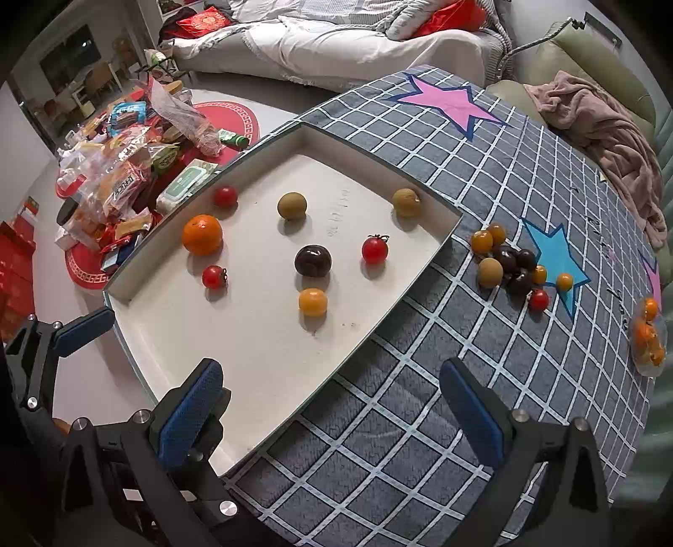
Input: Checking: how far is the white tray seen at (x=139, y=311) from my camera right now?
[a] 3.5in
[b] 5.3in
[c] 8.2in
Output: c
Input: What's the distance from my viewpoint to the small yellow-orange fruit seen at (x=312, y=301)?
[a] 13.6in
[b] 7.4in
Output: b
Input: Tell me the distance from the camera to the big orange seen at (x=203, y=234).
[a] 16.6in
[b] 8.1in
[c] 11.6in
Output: b
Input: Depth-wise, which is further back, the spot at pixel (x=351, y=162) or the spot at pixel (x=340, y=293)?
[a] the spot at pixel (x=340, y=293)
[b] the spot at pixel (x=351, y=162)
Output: b
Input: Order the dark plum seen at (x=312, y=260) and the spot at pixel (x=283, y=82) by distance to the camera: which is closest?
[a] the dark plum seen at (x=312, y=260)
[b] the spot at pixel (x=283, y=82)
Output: a
